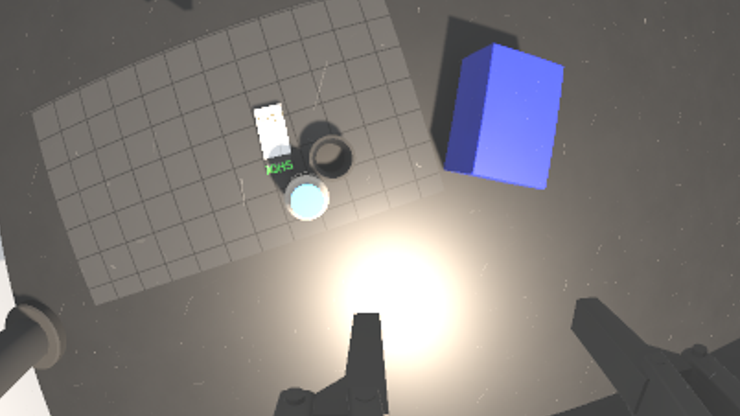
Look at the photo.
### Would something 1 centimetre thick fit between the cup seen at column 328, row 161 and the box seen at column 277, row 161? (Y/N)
Y

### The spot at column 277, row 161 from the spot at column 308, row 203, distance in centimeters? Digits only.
9

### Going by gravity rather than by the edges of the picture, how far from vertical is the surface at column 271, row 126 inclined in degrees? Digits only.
90

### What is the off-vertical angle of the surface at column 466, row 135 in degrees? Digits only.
0

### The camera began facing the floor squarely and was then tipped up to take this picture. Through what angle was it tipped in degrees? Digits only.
12

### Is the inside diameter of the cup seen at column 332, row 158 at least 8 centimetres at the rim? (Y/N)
N

